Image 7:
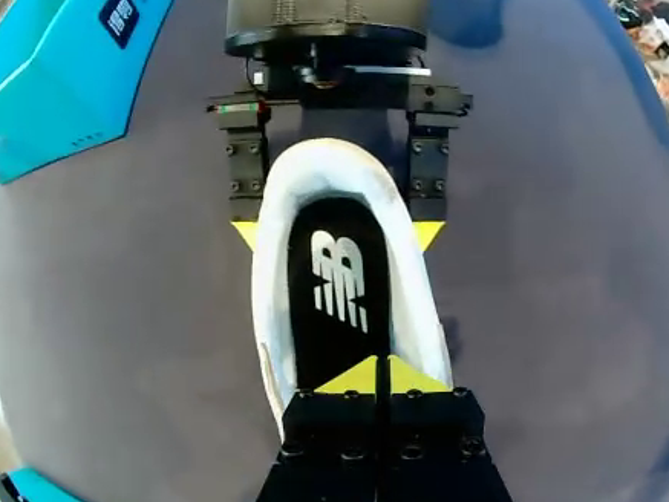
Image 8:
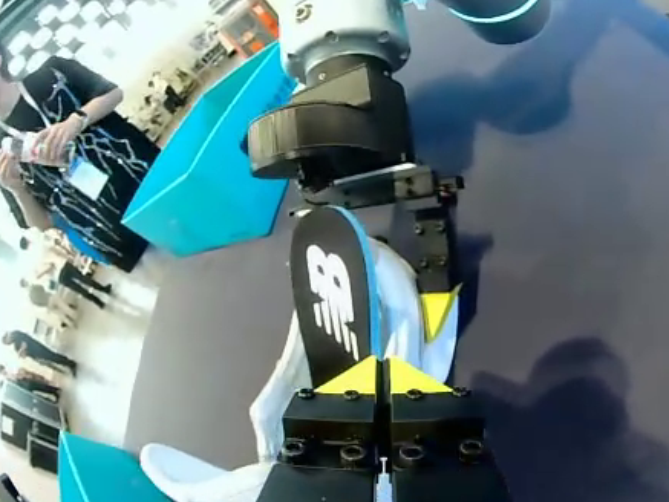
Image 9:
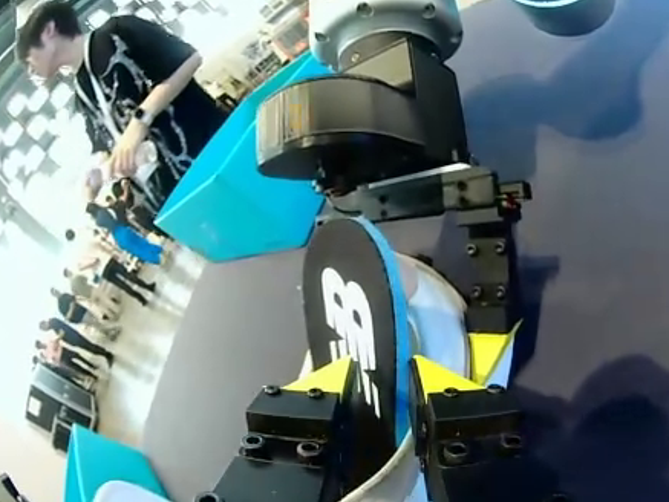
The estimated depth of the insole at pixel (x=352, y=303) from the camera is 11.8 cm.
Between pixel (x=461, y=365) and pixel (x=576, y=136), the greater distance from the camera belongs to pixel (x=576, y=136).
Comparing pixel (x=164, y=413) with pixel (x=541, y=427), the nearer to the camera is pixel (x=541, y=427).
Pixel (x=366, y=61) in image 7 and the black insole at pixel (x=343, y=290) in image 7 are 11.8 cm apart.
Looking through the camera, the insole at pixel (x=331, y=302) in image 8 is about 16.6 cm away.
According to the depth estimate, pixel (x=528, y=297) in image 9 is 18.2 cm from the camera.
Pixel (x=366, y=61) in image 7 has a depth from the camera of 12.3 cm.
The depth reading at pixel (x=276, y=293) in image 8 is 36.9 cm.
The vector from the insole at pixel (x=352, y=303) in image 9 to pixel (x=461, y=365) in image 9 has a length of 5.8 cm.
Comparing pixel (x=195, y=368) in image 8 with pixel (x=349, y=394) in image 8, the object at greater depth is pixel (x=195, y=368) in image 8.
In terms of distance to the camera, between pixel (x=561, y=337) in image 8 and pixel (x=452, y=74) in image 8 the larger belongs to pixel (x=452, y=74) in image 8.
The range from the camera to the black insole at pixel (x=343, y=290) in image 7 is 18.0 cm.
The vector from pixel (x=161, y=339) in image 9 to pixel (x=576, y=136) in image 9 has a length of 369.3 cm.
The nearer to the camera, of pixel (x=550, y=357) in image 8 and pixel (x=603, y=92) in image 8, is pixel (x=550, y=357) in image 8.
